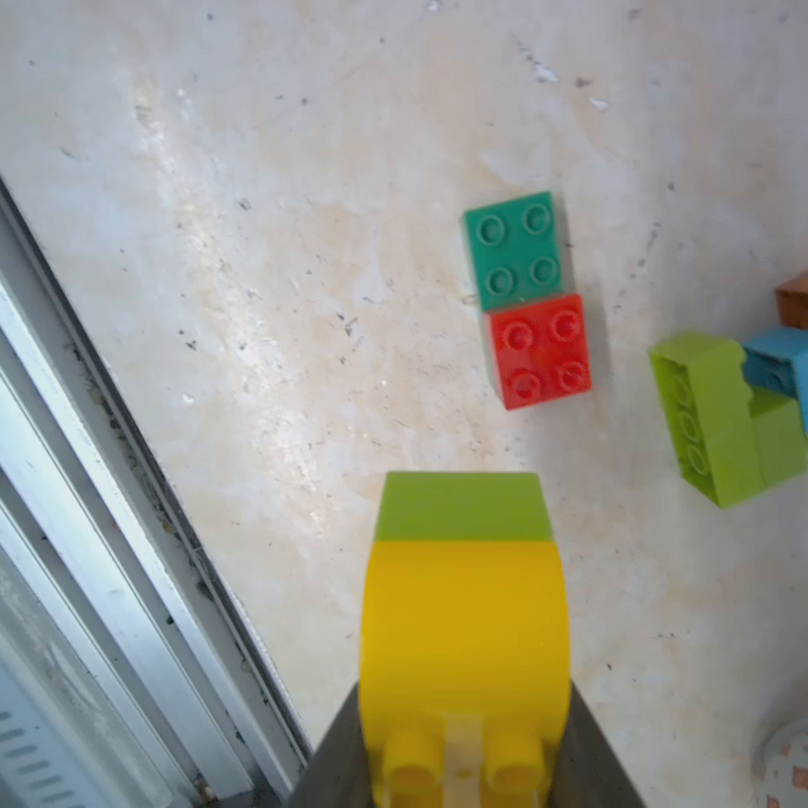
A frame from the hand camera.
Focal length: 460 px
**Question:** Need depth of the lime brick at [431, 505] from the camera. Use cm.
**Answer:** 8.8

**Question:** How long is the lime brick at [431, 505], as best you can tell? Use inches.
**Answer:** 1.3

